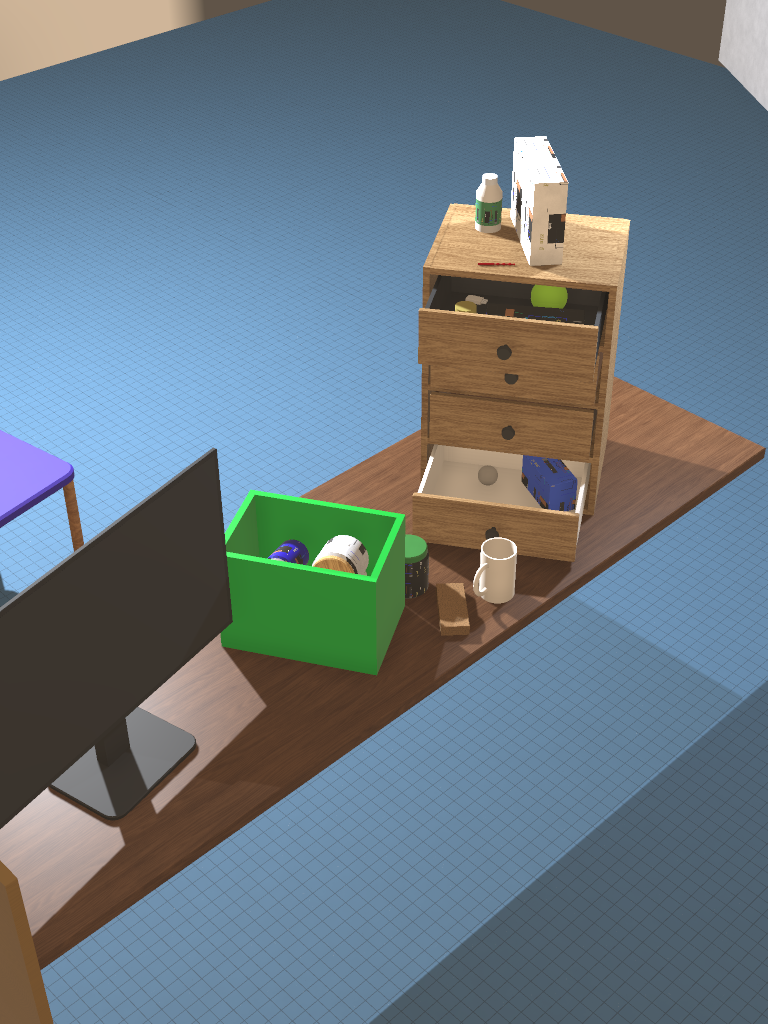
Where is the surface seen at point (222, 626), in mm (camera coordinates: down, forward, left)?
(204, 2554, 288)

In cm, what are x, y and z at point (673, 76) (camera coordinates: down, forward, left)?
(-206.0, 677.9, -136.9)

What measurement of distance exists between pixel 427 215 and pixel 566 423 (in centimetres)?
292.8

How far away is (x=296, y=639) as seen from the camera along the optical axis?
260.2 cm

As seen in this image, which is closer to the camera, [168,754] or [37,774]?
[37,774]

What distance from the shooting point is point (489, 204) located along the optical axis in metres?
2.800

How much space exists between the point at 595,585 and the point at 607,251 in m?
1.254

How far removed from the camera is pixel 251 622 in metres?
2.607

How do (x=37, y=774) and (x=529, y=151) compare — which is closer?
(x=37, y=774)

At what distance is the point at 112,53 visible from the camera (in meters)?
7.076

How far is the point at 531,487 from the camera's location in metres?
3.002

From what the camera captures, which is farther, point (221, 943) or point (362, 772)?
point (362, 772)

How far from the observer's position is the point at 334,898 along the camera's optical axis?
9.838 feet

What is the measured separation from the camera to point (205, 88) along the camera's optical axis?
21.956 ft

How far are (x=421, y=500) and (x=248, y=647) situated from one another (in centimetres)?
46.0

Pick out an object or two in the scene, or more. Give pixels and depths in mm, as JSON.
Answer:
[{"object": "monitor", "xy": [112, 651], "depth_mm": 2293}, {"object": "box", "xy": [549, 483], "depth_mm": 2913}]

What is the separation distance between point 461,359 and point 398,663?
0.574 meters

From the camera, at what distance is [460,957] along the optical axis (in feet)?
9.452
